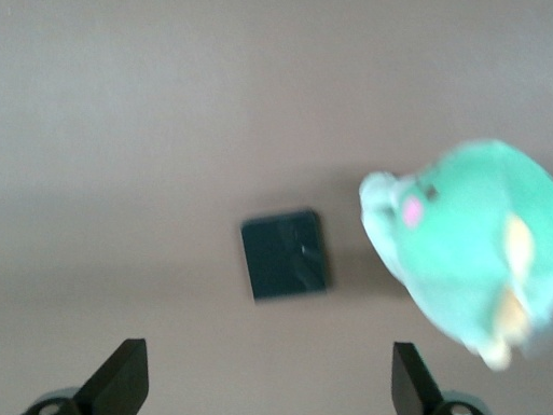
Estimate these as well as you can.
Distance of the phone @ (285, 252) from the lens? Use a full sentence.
From the lens, the phone @ (285, 252) is about 40.0 centimetres away.
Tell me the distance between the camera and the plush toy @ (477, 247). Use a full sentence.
The distance between the camera and the plush toy @ (477, 247) comes out to 21.8 centimetres.
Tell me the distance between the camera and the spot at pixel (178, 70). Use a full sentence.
From the viewpoint of this photo, the spot at pixel (178, 70) is 38.6 centimetres away.
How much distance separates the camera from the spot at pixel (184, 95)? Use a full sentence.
The image puts the spot at pixel (184, 95) at a depth of 39.0 centimetres.
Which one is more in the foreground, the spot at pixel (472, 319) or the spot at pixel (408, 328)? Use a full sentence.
Checking the spot at pixel (472, 319) against the spot at pixel (408, 328), the one with less depth is the spot at pixel (472, 319).
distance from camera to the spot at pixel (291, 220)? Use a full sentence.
The range from the camera to the spot at pixel (291, 220) is 39.4 centimetres.
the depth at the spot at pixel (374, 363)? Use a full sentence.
In this image, the depth of the spot at pixel (374, 363) is roughly 42.6 centimetres.
